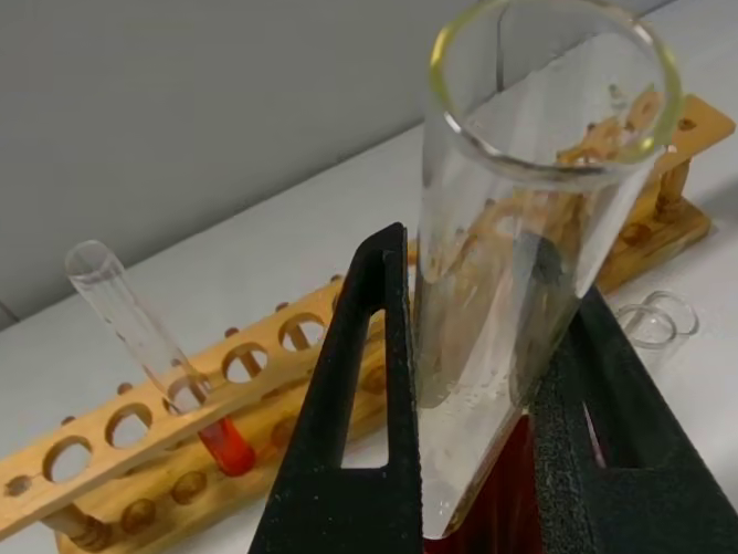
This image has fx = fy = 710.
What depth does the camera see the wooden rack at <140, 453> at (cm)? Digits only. 32.0
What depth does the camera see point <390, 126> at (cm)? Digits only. 55.8
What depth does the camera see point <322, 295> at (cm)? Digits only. 35.2
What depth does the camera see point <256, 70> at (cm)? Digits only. 48.2
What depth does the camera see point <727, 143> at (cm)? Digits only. 47.9
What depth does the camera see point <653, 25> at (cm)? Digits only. 58.3
